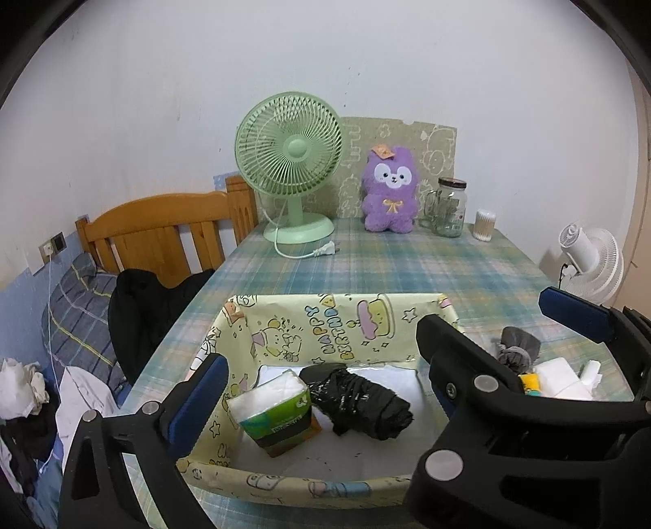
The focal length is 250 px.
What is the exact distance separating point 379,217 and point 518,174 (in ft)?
1.617

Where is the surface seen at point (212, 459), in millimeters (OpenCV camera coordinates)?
(-85, 128, 135)

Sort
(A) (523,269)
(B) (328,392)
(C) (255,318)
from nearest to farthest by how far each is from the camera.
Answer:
(B) (328,392), (C) (255,318), (A) (523,269)

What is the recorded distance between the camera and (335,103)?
1.686 ft

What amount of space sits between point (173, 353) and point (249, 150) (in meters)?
0.357

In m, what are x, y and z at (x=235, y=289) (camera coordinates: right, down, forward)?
(-0.156, 0.008, 0.404)

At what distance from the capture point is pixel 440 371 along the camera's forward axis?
0.068 metres

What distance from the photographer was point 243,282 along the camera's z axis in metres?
0.422

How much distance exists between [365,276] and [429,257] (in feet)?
0.506

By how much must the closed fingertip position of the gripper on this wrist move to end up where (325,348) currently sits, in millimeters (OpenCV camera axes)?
(-2, 25, 100)

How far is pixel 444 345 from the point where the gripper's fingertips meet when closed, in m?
0.067

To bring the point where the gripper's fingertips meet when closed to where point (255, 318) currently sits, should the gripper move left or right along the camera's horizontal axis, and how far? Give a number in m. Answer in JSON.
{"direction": "left", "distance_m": 0.066}

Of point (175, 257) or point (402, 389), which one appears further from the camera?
point (175, 257)

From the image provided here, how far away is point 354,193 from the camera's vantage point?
64.7 centimetres

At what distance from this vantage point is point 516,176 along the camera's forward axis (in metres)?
0.549

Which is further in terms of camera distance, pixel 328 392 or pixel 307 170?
pixel 307 170

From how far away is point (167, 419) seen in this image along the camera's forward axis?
0.204 ft

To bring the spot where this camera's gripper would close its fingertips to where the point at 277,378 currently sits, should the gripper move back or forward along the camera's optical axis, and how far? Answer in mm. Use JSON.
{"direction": "forward", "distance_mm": 32}

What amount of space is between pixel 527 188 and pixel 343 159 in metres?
0.591

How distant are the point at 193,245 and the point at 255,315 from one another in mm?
671

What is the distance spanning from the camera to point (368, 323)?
218mm

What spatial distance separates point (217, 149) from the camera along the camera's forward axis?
1.918 feet

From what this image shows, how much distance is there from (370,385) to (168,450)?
17.5 centimetres

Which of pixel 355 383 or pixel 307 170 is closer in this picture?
pixel 355 383

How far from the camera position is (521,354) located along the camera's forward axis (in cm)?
20.8

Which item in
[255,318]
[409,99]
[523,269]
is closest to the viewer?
[255,318]

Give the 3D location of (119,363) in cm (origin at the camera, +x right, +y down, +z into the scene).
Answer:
(-61.4, 23.1, 51.6)
